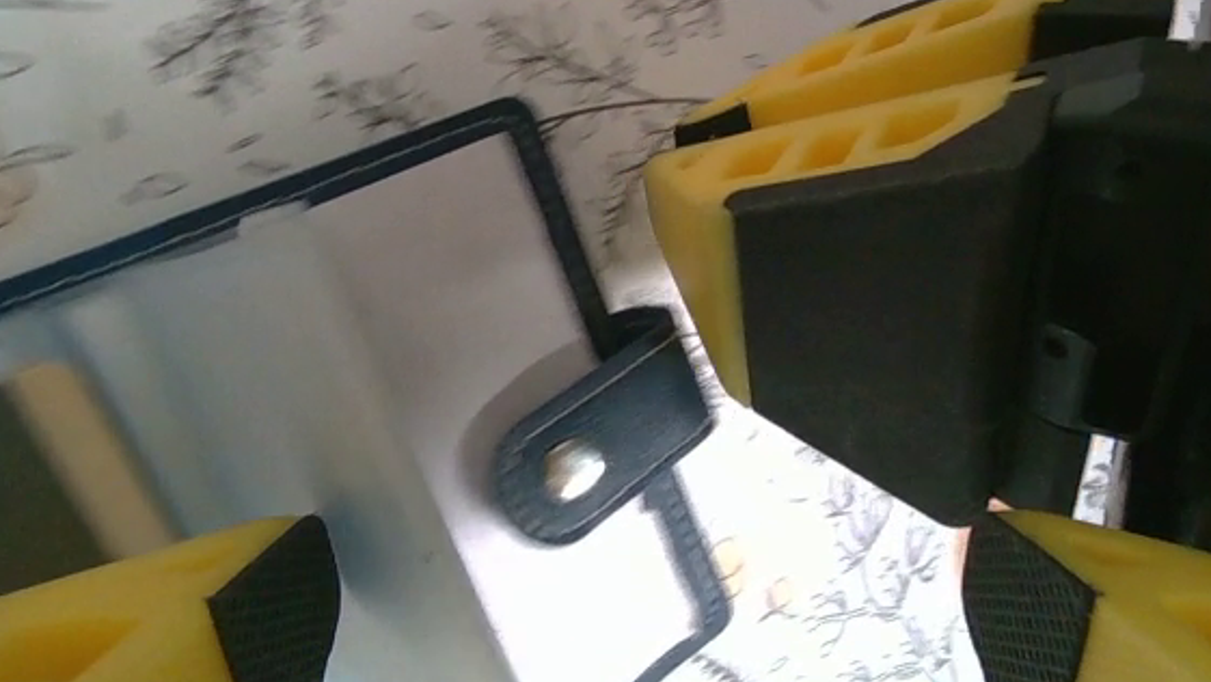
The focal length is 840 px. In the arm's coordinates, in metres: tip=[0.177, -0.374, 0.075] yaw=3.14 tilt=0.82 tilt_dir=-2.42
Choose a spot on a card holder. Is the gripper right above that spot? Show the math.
Card holder: pixel (374, 342)
Spot straight below the gripper: (499, 494)
Offset right in the image ≈ -0.017 m
Offset up in the image ≈ 0.023 m
Image right, in the arm's axes = (cos(yaw), sin(yaw)) = (cos(3.14), sin(3.14)) = (-1.000, 0.002)
Image up, in the arm's axes = (-sin(yaw), cos(yaw)) = (-0.002, -1.000)
Move = offset right × image right + offset up × image up = -0.017 × (-1.000, 0.002) + 0.023 × (-0.002, -1.000) = (0.017, -0.023) m
New position = tip + move = (0.177, -0.374) + (0.017, -0.023) = (0.194, -0.397) m
Distance to move = √(0.017² + (-0.023)²) = 0.029 m
Lined up (within 0.02 m)? 0.029 ≥ 0.02, so no
